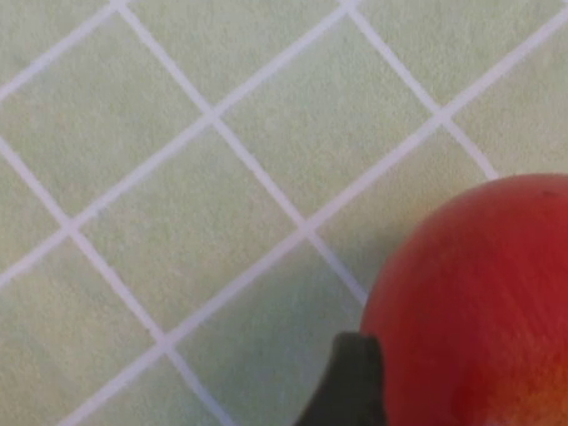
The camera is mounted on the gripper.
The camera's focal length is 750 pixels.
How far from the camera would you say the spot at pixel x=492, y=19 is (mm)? Estimated at 209 mm.
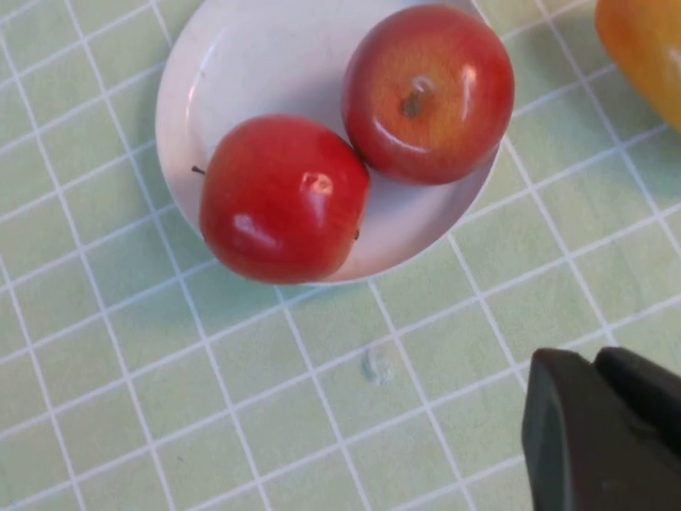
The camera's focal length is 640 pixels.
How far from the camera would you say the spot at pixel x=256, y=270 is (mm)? Estimated at 293 mm.
